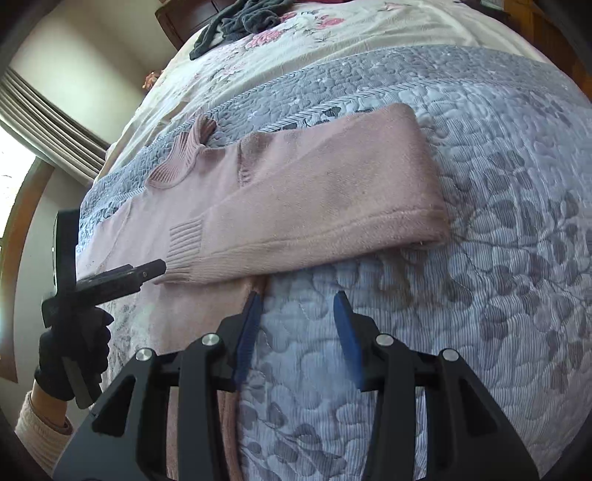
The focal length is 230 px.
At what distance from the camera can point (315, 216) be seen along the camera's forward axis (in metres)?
0.169

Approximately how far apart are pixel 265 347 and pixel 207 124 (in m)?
0.416

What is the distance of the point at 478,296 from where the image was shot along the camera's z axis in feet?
0.358

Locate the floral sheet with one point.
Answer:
(332, 47)

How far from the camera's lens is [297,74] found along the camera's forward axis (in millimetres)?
328

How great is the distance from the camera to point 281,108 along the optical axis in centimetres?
30.0

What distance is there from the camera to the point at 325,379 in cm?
13.1

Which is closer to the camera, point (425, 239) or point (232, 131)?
point (425, 239)

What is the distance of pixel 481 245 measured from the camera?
0.118 m

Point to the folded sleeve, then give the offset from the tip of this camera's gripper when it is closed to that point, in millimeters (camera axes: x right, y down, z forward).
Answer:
(314, 207), offset (13, -63, 43)

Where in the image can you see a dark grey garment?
(237, 22)

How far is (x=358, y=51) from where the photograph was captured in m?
0.280

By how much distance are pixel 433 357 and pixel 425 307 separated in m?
0.061

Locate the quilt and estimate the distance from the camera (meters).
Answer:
[481, 259], 0.116 meters

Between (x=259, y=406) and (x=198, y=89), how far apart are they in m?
0.783

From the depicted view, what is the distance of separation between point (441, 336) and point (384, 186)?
106mm

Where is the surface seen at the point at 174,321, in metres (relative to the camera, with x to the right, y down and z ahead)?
(-0.140, 0.091, 0.222)

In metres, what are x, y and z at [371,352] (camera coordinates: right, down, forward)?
(0.028, 0.041, 0.074)

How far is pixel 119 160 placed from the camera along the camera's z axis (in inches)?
23.91

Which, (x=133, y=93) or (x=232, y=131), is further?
(x=133, y=93)

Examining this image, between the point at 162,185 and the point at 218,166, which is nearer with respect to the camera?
the point at 218,166
